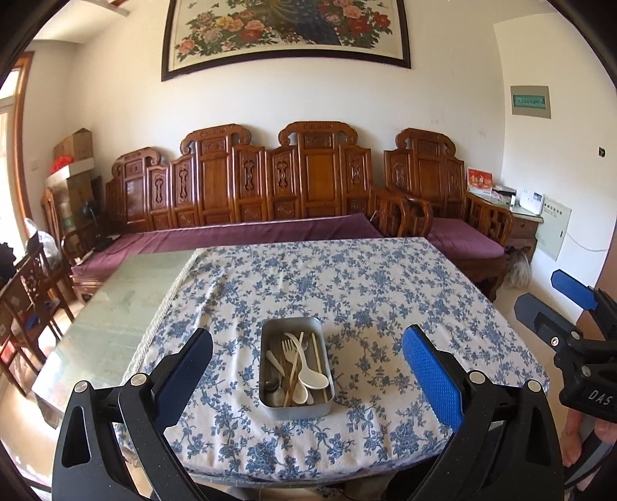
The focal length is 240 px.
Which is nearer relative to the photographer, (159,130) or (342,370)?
(342,370)

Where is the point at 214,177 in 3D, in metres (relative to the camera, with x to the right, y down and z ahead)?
(-0.627, -0.571, 1.440)

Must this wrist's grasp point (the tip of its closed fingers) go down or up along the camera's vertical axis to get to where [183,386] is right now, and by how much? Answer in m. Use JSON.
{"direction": "down", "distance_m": 0.018}

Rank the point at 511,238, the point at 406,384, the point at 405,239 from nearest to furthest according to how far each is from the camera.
the point at 406,384 < the point at 405,239 < the point at 511,238

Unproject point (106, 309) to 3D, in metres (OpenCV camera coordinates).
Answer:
(-0.664, 0.156, 0.559)

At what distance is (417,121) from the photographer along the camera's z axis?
4.505 ft

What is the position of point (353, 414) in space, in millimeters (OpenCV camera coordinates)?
(78, 261, 342)

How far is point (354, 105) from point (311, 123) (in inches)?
13.14

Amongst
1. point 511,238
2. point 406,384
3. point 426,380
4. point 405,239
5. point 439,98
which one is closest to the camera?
point 426,380

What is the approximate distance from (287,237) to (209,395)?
38.93 inches

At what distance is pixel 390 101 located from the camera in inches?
51.67

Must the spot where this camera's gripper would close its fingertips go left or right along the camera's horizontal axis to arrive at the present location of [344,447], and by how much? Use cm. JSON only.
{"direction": "right", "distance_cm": 5.8}

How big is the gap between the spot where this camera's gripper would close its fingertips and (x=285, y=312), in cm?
46.8

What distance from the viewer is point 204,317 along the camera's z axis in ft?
1.830

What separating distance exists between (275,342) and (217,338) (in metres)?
0.139

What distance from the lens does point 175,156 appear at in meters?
1.403

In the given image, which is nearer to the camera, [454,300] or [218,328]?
[218,328]

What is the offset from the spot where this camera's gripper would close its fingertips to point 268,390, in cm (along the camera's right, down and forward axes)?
(-7.0, 19.2, 24.2)

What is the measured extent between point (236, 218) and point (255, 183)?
0.267 m

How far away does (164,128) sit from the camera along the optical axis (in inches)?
51.02

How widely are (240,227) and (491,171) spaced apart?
211.1 centimetres

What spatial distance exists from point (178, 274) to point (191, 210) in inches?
35.96

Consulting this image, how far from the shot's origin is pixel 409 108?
1.331 metres

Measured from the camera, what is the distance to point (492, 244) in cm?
111.6

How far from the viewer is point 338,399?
372 millimetres

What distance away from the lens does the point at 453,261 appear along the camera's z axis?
1072 millimetres
